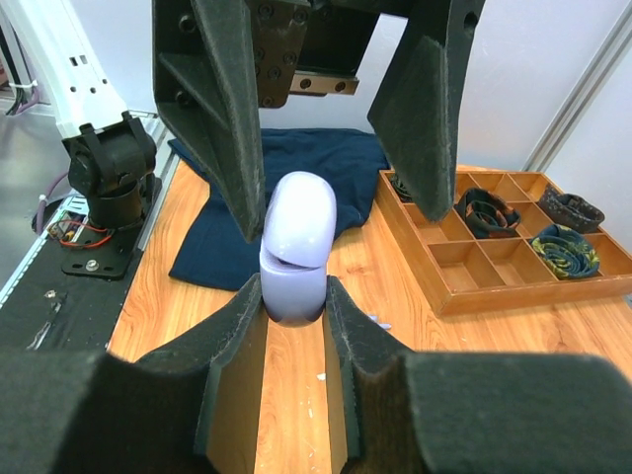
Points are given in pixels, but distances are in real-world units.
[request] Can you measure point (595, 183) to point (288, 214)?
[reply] 30.8 in
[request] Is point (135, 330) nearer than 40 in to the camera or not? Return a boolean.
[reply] true
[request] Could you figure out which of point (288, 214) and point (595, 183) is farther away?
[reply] point (595, 183)
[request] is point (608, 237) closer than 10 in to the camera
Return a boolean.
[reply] false
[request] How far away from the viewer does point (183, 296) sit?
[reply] 17.9 in
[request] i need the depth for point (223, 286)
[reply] 18.4 in
